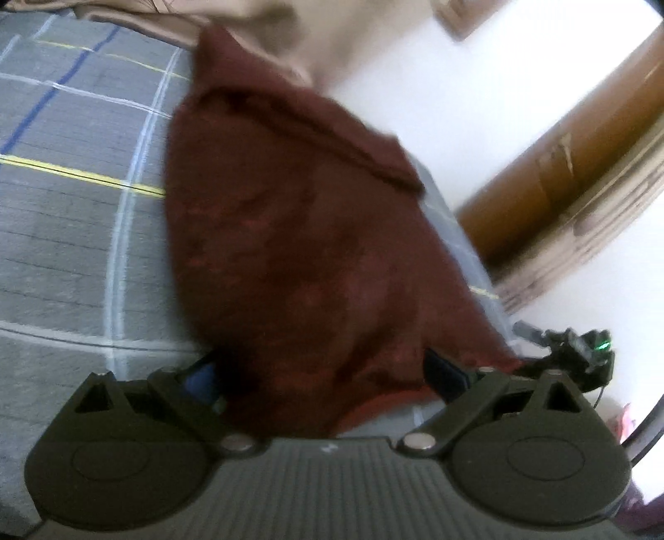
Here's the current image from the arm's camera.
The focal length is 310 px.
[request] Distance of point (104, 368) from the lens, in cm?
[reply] 10.1 cm from the camera.
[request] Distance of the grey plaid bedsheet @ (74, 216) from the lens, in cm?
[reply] 12.3 cm from the camera.
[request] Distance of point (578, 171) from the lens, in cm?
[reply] 88.0 cm from the camera.
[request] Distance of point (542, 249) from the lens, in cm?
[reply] 107.4 cm from the camera.
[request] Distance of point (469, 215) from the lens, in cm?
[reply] 101.6 cm from the camera.
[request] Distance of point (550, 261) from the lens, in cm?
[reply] 111.6 cm from the camera.
